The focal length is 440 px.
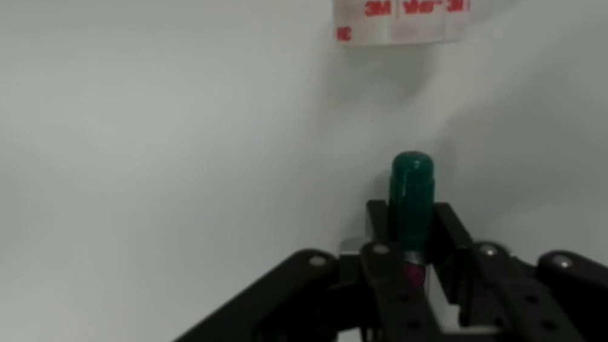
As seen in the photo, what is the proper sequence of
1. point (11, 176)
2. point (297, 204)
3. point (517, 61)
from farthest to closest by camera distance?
point (11, 176) > point (297, 204) > point (517, 61)

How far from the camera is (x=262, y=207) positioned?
207 mm

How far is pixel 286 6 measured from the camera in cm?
17.6

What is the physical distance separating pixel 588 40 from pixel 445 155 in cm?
6.6

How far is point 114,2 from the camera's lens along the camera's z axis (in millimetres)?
190

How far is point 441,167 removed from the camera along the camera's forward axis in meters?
0.184

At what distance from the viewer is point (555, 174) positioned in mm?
175

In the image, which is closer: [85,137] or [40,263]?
[85,137]

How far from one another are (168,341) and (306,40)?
0.178 metres

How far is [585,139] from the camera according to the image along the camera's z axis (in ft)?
0.552

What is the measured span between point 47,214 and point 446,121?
20.2 cm

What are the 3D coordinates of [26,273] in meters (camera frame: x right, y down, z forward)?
(-0.151, 0.056, 0.251)

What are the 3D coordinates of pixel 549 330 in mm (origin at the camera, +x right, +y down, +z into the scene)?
(49, 32, 84)

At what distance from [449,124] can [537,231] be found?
0.061 m

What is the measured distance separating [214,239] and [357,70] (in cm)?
10.7

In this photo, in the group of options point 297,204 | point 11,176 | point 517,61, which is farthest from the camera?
point 11,176

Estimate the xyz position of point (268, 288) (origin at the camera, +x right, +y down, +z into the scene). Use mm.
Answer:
(-9, 29, 108)

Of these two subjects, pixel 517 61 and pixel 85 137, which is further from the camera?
pixel 85 137

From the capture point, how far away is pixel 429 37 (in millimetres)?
129

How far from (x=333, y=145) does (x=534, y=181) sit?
0.278 feet

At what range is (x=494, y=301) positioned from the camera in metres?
0.098

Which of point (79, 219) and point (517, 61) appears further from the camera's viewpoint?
point (79, 219)

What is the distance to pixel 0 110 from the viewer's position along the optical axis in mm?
220
